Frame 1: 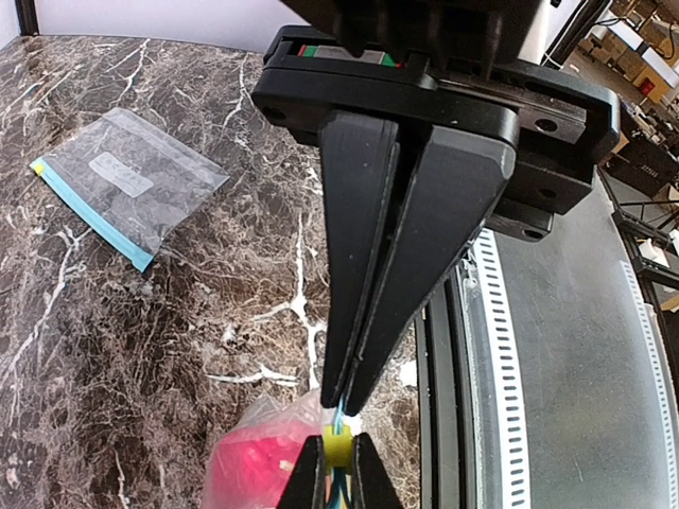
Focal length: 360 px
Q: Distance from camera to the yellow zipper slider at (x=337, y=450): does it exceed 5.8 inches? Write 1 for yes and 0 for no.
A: 0
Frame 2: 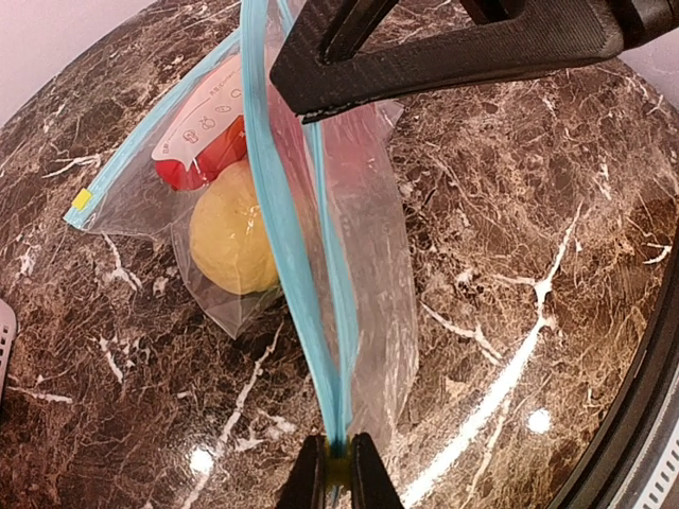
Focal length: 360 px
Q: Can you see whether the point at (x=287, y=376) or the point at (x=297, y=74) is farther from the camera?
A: point at (x=287, y=376)
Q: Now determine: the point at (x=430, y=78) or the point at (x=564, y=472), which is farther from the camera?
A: point at (x=564, y=472)
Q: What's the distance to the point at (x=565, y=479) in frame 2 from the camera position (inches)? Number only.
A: 7.7
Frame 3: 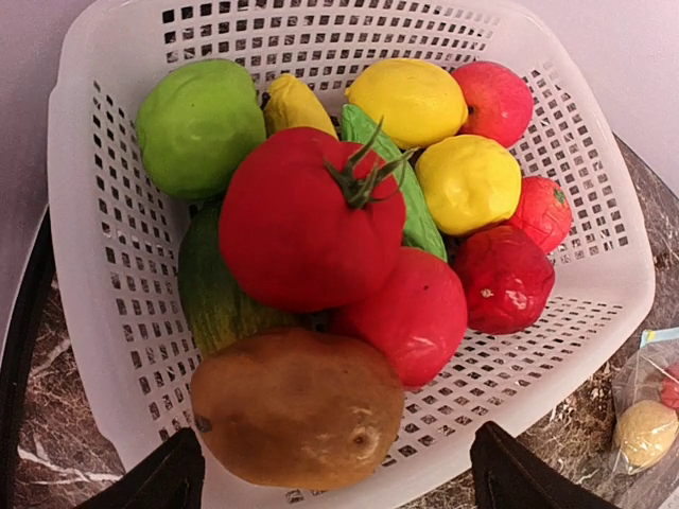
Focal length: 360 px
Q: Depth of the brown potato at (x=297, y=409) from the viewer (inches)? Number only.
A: 4.3
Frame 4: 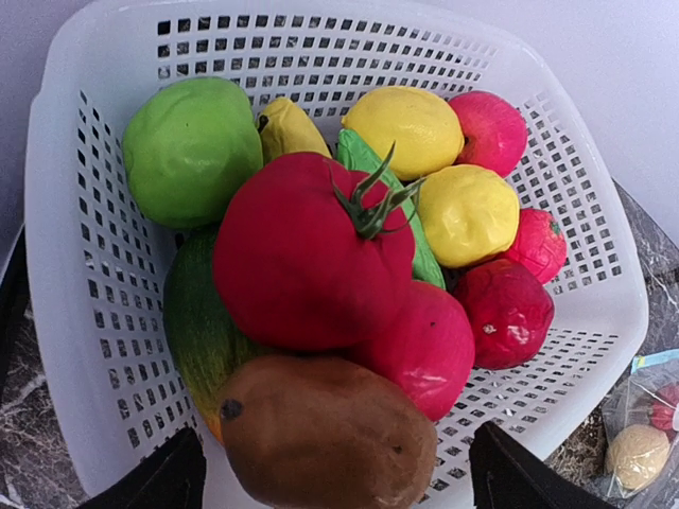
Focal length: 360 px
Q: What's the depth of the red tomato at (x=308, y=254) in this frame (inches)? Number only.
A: 4.2
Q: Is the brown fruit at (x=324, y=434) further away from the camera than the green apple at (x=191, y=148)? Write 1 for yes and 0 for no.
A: 0
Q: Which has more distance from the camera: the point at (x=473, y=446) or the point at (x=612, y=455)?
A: point at (x=612, y=455)
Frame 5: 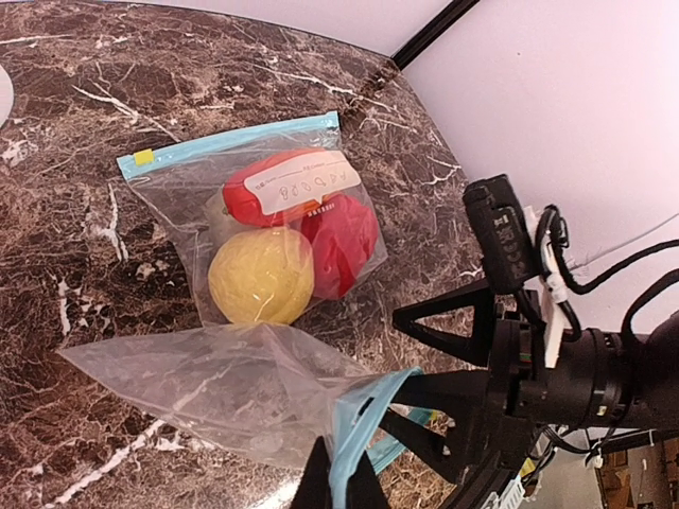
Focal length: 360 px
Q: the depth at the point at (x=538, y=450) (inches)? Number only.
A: 17.9
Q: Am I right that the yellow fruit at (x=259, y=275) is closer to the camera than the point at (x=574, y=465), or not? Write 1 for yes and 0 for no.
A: 1
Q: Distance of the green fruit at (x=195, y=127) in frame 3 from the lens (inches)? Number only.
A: 6.2
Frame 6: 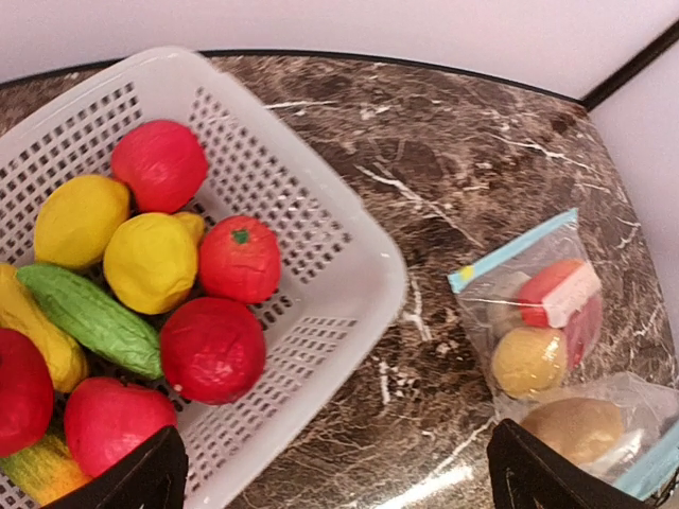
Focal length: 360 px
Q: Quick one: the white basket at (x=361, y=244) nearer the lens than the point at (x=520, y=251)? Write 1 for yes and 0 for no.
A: 1
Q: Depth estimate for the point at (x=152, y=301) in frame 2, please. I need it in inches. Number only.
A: 9.8
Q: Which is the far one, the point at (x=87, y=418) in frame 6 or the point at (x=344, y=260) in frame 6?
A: point at (x=344, y=260) in frame 6
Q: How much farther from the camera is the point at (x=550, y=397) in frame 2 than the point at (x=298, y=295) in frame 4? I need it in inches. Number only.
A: 4.4
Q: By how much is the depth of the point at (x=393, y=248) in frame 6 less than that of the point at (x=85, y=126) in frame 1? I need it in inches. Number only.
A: 4.6
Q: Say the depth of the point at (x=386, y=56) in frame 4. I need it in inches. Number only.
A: 8.5
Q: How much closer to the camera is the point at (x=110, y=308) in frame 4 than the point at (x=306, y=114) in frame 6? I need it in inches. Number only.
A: 10.4
